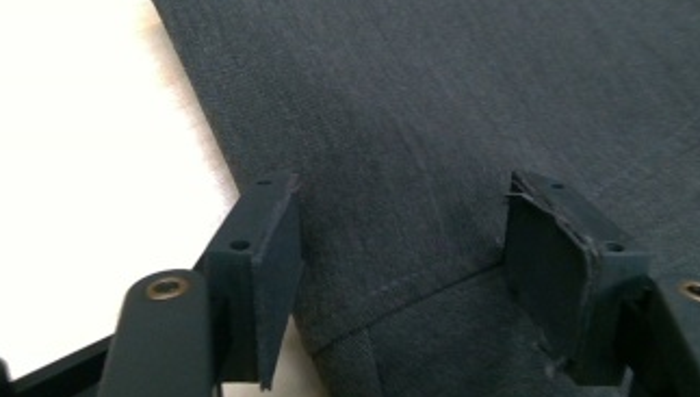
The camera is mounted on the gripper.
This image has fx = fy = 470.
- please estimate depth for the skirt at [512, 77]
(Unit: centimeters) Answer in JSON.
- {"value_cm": 15.7}
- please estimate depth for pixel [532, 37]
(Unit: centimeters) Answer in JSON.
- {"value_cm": 16.7}
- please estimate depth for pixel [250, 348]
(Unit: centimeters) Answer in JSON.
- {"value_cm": 7.3}
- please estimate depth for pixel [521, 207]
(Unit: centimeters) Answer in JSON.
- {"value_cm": 9.3}
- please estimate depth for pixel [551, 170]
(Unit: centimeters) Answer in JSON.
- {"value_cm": 13.2}
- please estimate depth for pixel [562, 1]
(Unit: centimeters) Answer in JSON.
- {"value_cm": 17.8}
